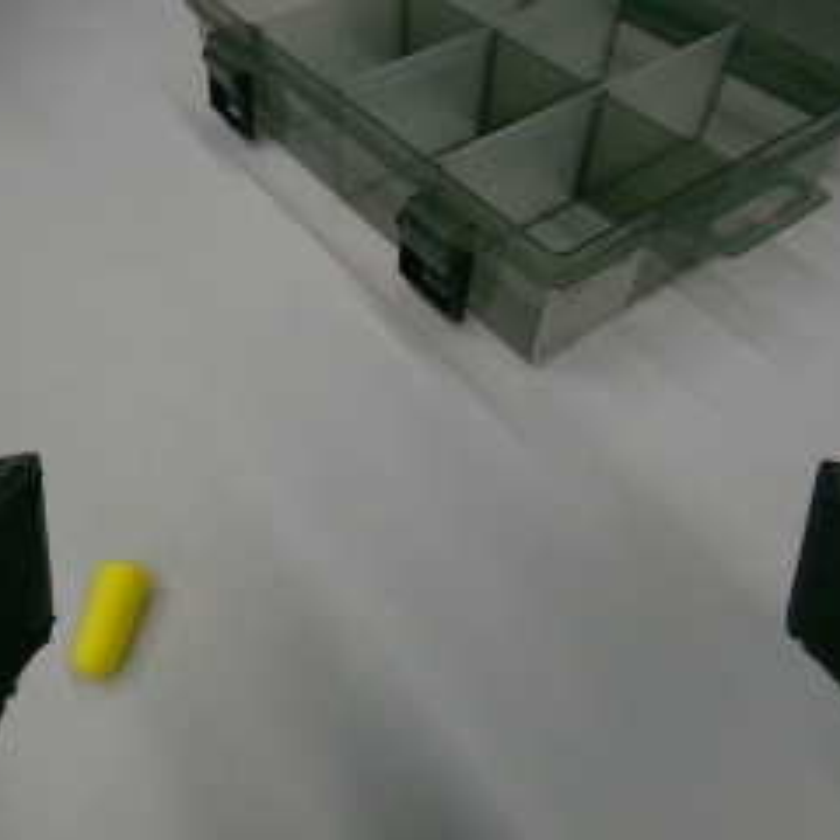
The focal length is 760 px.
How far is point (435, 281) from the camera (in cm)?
22.4
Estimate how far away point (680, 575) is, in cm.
17.6
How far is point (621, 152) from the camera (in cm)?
23.0
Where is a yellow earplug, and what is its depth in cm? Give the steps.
Pixel: (117, 586)
Edges: (88, 678), (126, 565)
Size in pixels = √((126 − 88)² + (678 − 565)²) = 119 px
Real size ≈ 2.5 cm
Distance = focal length × real size ÷ size in pixels = 760 × 2.5 ÷ 119 = 16.0 cm
